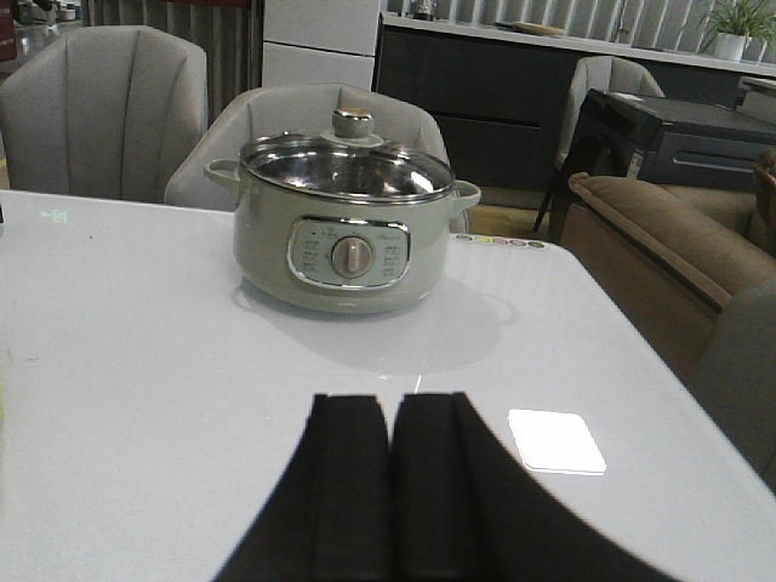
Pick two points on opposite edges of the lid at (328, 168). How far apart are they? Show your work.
True span ≈ 22.8 cm
Edge pixels: (243, 166), (451, 171)
Span in pixels = √((451 − 243)² + (171 − 166)²) = 208 px
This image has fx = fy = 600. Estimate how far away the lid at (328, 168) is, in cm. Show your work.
Distance from the camera = focal length × true span / span in pixels = 600 × 22.8 / 208 = 65.8 cm
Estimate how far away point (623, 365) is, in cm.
62.8
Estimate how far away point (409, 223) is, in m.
0.592
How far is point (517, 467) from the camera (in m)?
0.093
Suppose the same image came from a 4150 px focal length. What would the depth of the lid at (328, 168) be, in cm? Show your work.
Distance from the camera = focal length × true span / span in pixels = 4150 × 22.8 / 208 = 454.9 cm
